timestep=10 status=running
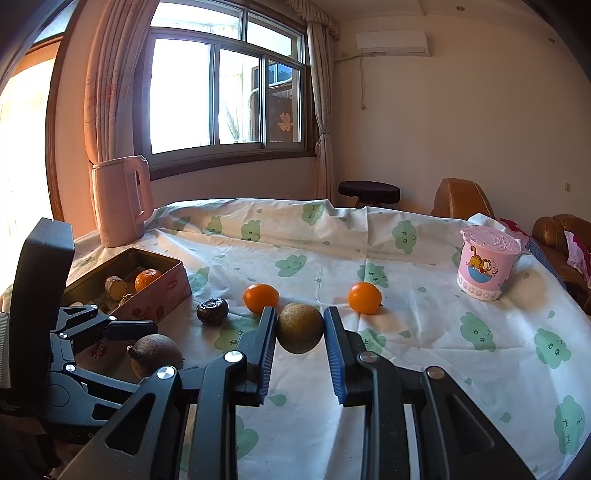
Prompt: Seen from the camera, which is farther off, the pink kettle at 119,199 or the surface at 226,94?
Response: the surface at 226,94

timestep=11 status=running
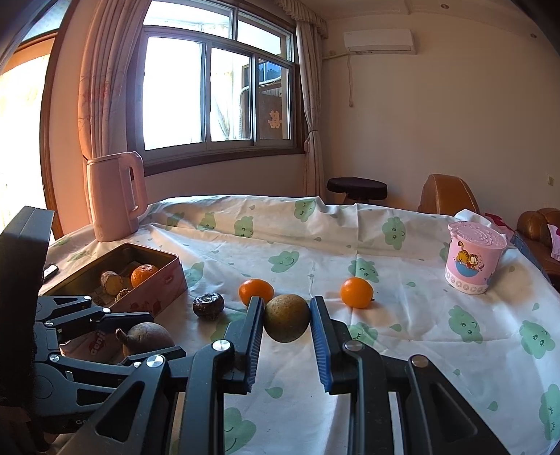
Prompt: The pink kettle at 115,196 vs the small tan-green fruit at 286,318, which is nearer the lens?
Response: the small tan-green fruit

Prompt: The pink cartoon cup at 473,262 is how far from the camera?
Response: 8.5 in

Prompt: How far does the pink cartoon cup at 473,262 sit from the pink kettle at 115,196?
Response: 28.1 in

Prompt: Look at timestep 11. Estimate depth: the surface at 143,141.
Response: 43.2 in

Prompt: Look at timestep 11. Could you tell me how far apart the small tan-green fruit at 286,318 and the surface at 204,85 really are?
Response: 68.8 in

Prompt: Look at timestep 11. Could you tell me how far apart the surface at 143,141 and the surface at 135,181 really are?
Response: 35.7 in

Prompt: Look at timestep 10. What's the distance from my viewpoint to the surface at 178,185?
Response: 47.5 in

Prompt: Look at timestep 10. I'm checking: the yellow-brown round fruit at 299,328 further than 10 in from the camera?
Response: no

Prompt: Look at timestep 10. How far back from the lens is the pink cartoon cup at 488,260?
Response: 8.6 in

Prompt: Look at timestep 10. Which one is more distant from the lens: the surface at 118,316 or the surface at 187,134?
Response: the surface at 187,134

